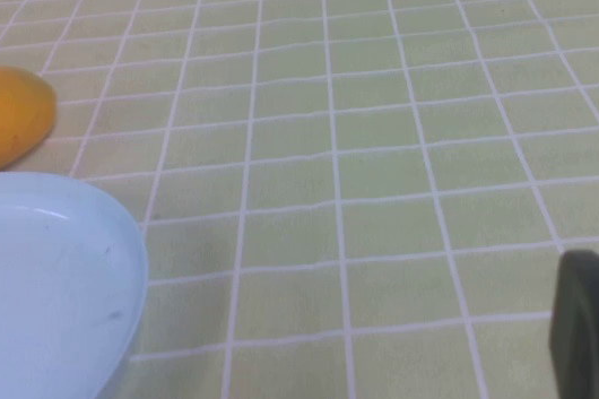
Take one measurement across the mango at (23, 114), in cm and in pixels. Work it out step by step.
Actual size: about 5.4 cm
Endpoints: (23, 69), (23, 156)
Apparent size = 156 - 69 = 87 px
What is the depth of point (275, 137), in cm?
40.4
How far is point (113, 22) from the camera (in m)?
0.527
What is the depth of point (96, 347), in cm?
29.0
